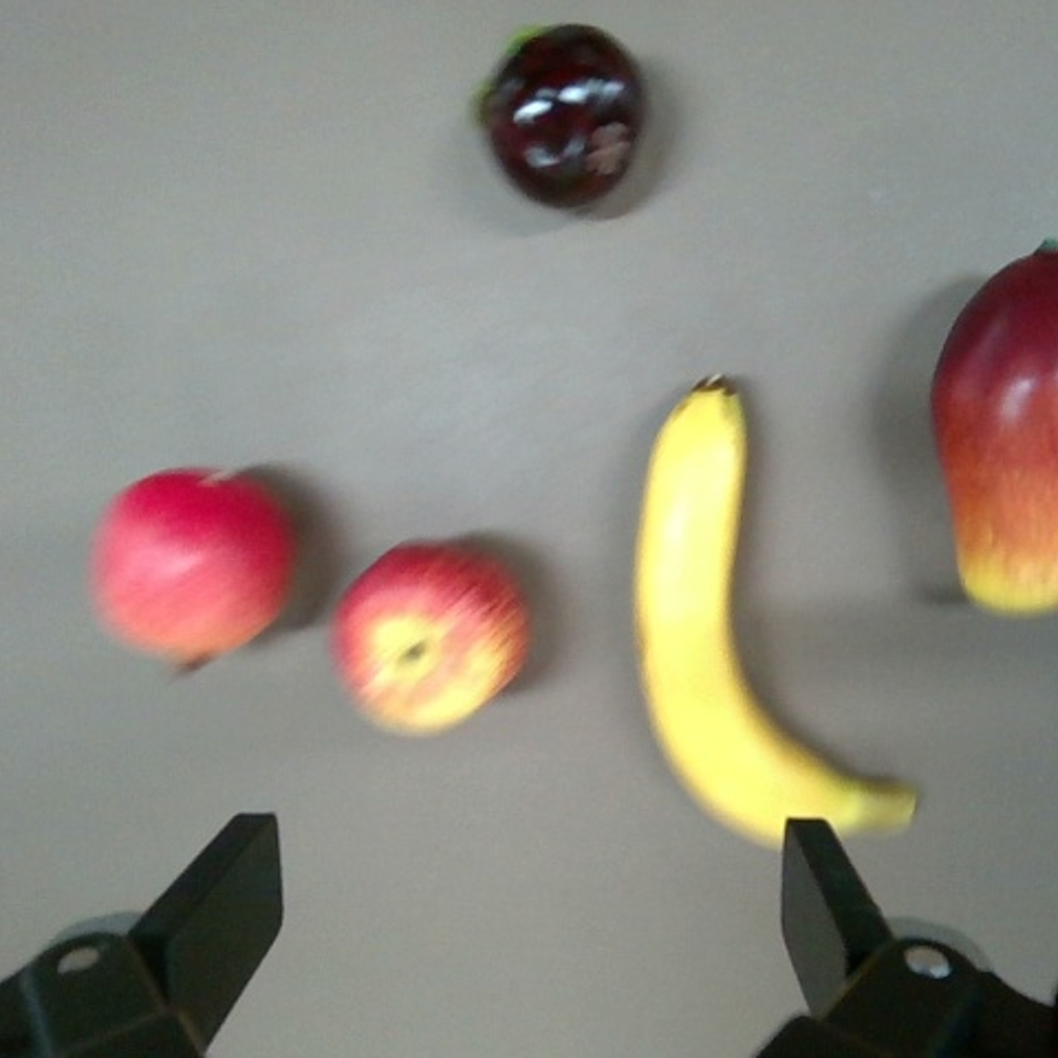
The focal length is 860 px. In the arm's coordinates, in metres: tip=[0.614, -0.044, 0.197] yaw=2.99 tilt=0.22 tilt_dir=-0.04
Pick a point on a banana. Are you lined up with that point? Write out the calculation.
Banana: pixel (688, 631)
Spot straight below the gripper: (653, 651)
Offset right in the image ≈ 0.014 m
Offset up in the image ≈ 0.008 m
Image right, in the arm's axes = (cos(yaw), sin(yaw)) = (cos(2.99), sin(2.99)) = (-0.989, 0.151)
Image up, in the arm's axes = (-sin(yaw), cos(yaw)) = (-0.151, -0.989)
Move = offset right * image right + offset up * image up = 0.014 * (-0.989, 0.151) + 0.008 * (-0.151, -0.989) = (-0.015, -0.006) m
Goal = tip + move = (0.614, -0.044) + (-0.015, -0.006) = (0.599, -0.050) m
Distance to move = sqrt((-0.015)^2 + (-0.006)^2) = 0.016 m
Lined up (within 0.02 m)? 0.016 < 0.02, so yes
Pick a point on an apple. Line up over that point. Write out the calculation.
Apple: pixel (428, 635)
Spot straight below the gripper: (653, 651)
Offset right in the image ≈ -0.078 m
Offset up in the image ≈ 0.010 m
Image right, in the arm's axes = (cos(yaw), sin(yaw)) = (cos(2.99), sin(2.99)) = (-0.989, 0.151)
Image up, in the arm's axes = (-sin(yaw), cos(yaw)) = (-0.151, -0.989)
Move = offset right * image right + offset up * image up = -0.078 * (-0.989, 0.151) + 0.010 * (-0.151, -0.989) = (0.076, -0.022) m
Goal = tip + move = (0.614, -0.044) + (0.076, -0.022) = (0.690, -0.066) m
Distance to move = sqrt(0.076^2 + (-0.022)^2) = 0.079 m
Lined up before the move (within 0.02 m)? 0.079 >= 0.02, so no
